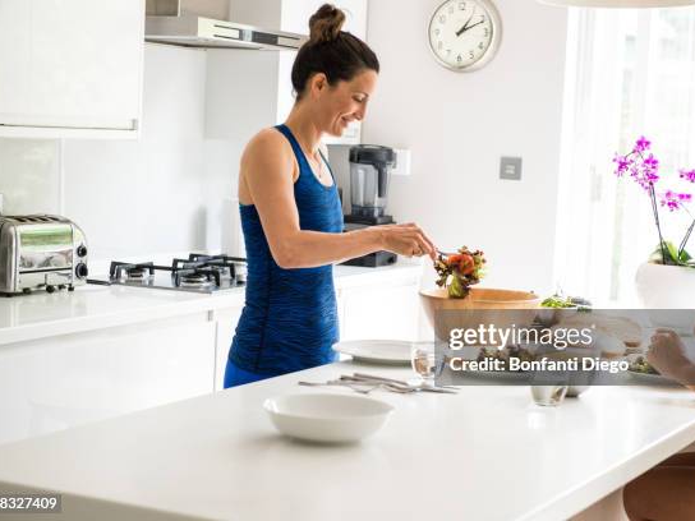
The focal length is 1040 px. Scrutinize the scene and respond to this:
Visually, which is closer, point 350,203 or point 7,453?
point 7,453

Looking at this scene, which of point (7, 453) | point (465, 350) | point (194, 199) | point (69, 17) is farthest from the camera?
point (194, 199)

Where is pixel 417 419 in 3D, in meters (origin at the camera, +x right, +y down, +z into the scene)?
(0.13, 0.29, 1.86)

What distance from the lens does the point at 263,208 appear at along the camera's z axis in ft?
7.71

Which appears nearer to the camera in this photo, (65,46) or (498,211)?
(65,46)

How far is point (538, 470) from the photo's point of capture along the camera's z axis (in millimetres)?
1548

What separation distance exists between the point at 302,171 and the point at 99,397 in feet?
3.51

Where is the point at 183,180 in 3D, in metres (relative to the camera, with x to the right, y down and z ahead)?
(-0.70, -0.34, 4.45)

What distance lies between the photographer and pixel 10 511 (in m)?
1.39

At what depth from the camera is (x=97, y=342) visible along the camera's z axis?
3.04 metres

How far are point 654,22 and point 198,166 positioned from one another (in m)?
2.16

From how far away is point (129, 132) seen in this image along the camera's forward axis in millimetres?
3646

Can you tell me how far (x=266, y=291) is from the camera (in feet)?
8.16

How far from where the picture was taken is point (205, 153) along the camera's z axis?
4565mm

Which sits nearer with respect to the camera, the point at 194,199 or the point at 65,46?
the point at 65,46

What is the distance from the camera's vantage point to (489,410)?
196cm

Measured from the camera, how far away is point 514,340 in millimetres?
2276

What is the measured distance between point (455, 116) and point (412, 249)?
2.57 metres

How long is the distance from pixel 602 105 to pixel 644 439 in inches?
125

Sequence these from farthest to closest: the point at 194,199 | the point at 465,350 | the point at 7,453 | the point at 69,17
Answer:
1. the point at 194,199
2. the point at 69,17
3. the point at 465,350
4. the point at 7,453

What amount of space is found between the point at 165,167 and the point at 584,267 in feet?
6.43

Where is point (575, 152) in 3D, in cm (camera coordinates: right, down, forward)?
(104, -49, 473)

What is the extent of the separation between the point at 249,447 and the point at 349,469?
186 mm
